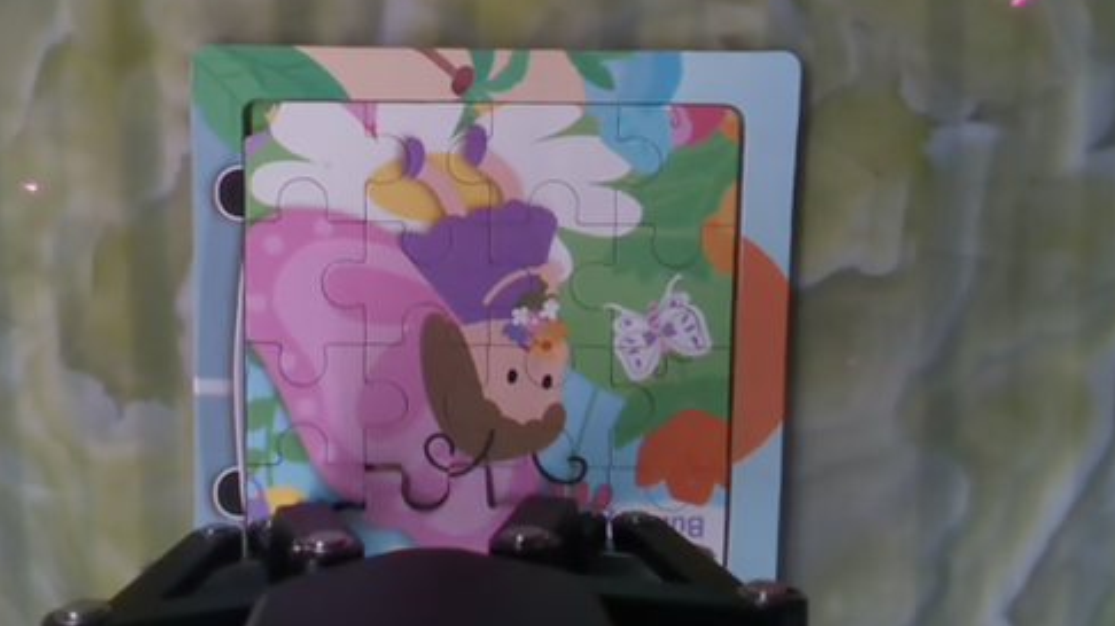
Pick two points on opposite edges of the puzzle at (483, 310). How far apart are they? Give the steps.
True size ~ 13.8 cm
Edge pixels: (239, 308), (785, 314)
Apparent size = sqrt((785 - 239)**2 + (314 - 308)**2) = 546 px
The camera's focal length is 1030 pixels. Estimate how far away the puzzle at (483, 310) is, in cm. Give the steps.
Distance from the camera = focal length * true size / apparent size = 1030 * 13.8 / 546 = 26.0 cm
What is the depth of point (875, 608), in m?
0.27
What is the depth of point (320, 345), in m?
0.26
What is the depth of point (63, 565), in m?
0.27
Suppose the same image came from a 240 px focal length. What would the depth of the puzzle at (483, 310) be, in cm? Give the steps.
Distance from the camera = focal length * true size / apparent size = 240 * 13.8 / 546 = 6.1 cm
